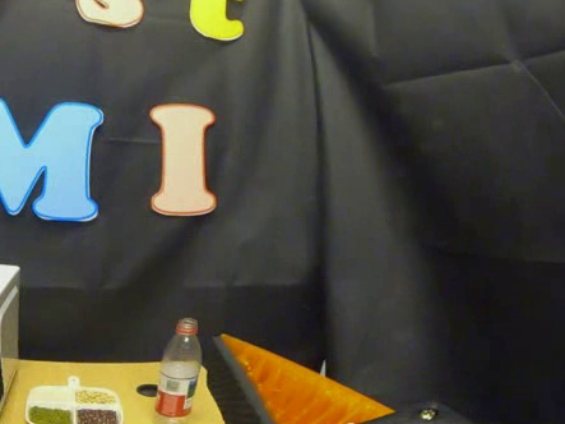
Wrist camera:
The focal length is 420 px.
Can you estimate how far the tray at x=74, y=408 is from the spot at x=205, y=46?
Answer: The distance is about 0.965 meters.
Which is further into the scene, the tray at x=74, y=408 or the spot at x=205, y=46?
Answer: Farther: the spot at x=205, y=46
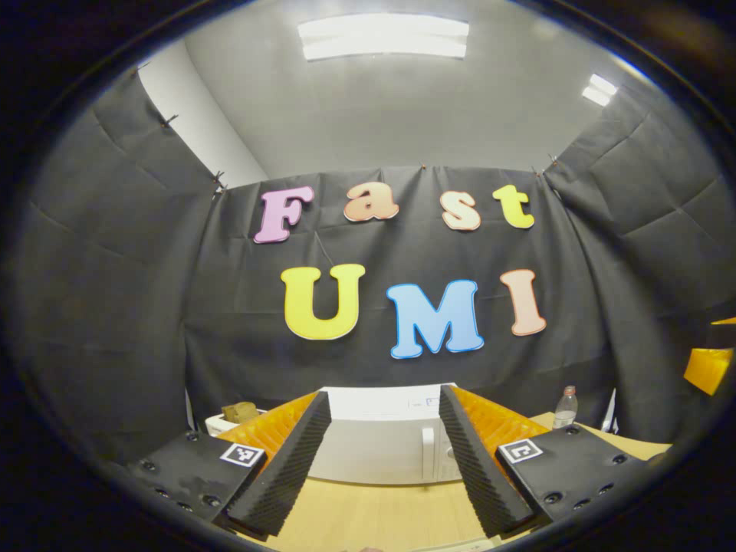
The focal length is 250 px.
Can you estimate how far the spot at x=384, y=126 is from the shut microwave at x=381, y=453?
Answer: The distance is about 2.866 meters.
Which is further into the scene, the shut microwave at x=381, y=453 or the spot at x=270, y=348?
Answer: Farther: the spot at x=270, y=348
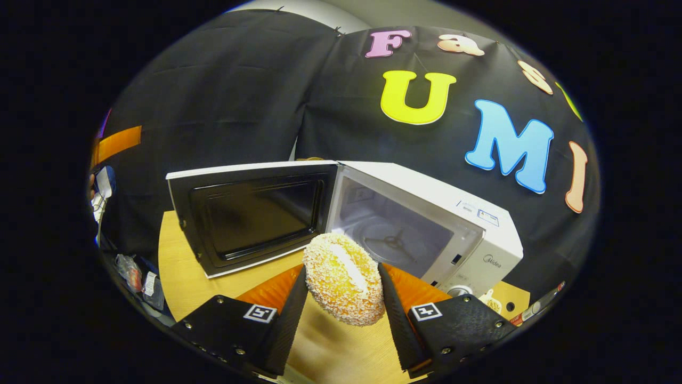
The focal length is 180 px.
Can you estimate how far the door at x=250, y=216 is from the round turntable at x=391, y=243?
Answer: The distance is about 0.334 meters.
Which is further into the scene, the spot at x=404, y=189 or the bread roll at x=343, y=278?
Answer: Farther: the spot at x=404, y=189
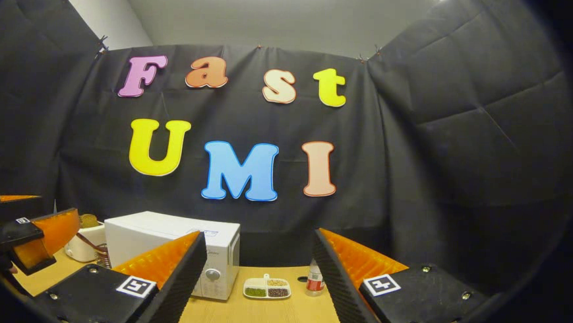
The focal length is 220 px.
Can you estimate how far the microwave at x=152, y=233 is from the bottle at x=315, y=279?
Answer: The distance is about 0.509 meters.
Which is further into the scene, the microwave at x=152, y=233 or the bottle at x=315, y=279?
Answer: Farther: the bottle
